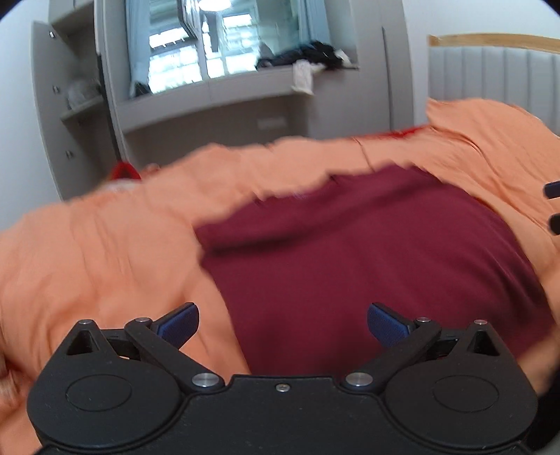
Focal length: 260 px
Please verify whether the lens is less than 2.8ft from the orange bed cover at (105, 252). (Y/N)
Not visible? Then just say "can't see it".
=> Y
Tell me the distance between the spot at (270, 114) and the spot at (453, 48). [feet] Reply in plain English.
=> From the spot at (270, 114) to the spot at (453, 48) it is 5.4ft.
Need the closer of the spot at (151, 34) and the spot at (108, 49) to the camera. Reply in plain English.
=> In the comparison between the spot at (151, 34) and the spot at (108, 49), the closer to the camera is the spot at (108, 49).
